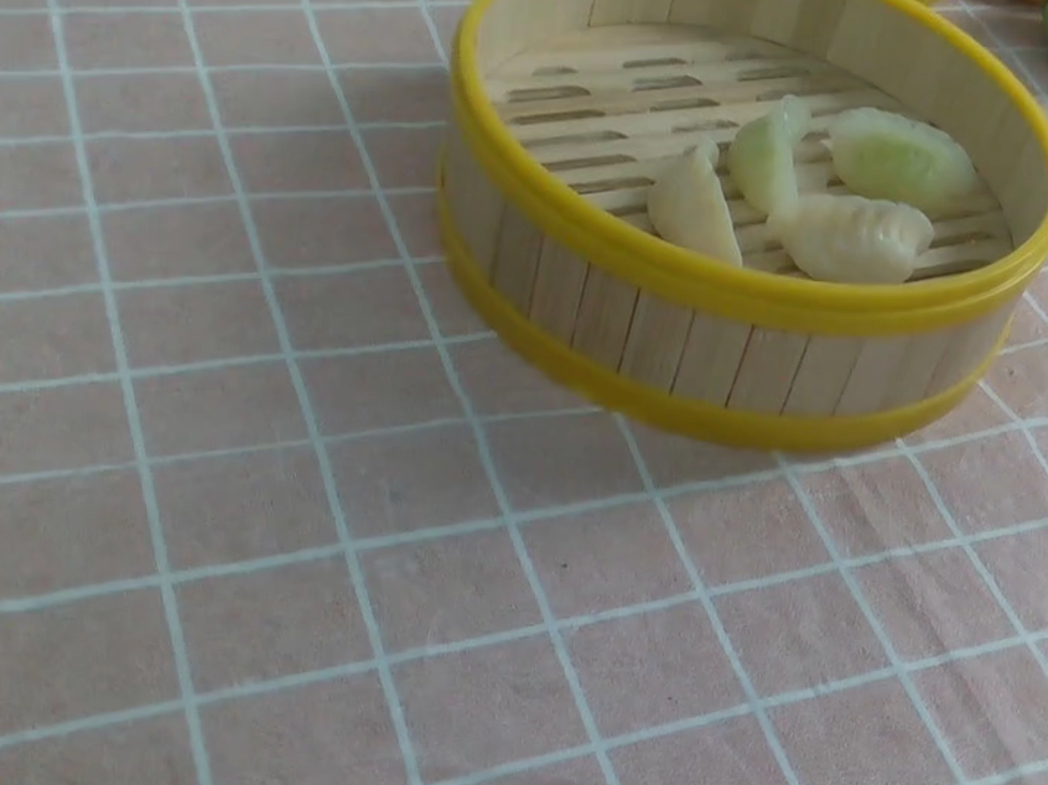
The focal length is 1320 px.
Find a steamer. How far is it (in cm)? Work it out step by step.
Pixel: (749, 302)
Opposite edges: (453, 101), (1027, 286)
Span in pixels = √((1027 - 453)² + (286 - 101)²) = 603 px
Physical span ≈ 19.3 cm
Distance from the camera = focal length · physical span / span in pixels = 1320 · 19.3 / 603 = 42.2 cm
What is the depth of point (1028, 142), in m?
0.478
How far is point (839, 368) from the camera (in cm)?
41.6
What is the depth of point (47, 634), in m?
0.337
